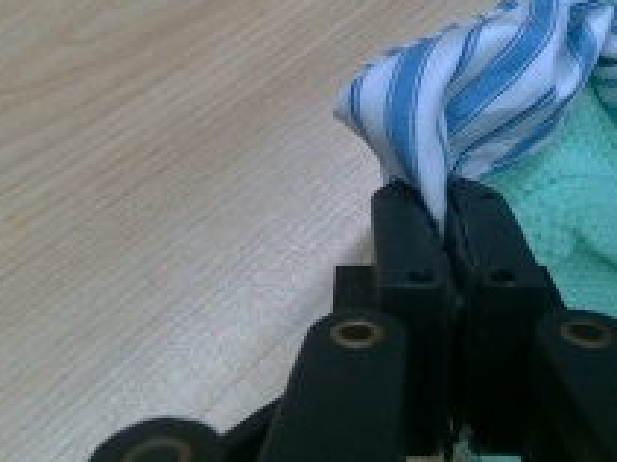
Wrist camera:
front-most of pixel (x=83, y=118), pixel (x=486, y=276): Pixel (x=486, y=276).
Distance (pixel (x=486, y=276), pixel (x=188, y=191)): 11 cm.
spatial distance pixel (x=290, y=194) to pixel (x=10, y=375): 8 cm.
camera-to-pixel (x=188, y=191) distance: 17 cm.
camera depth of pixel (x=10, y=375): 16 cm.
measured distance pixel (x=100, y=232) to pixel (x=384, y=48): 9 cm.
